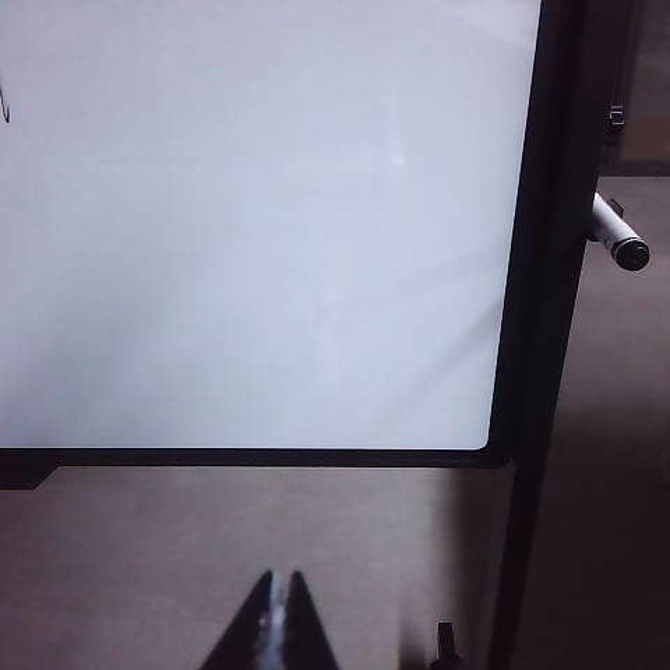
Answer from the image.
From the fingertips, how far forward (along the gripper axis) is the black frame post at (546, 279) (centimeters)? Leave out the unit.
27
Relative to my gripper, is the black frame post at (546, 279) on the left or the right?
right
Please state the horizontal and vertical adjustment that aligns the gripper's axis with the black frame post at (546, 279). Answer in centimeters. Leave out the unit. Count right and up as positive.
12, -8
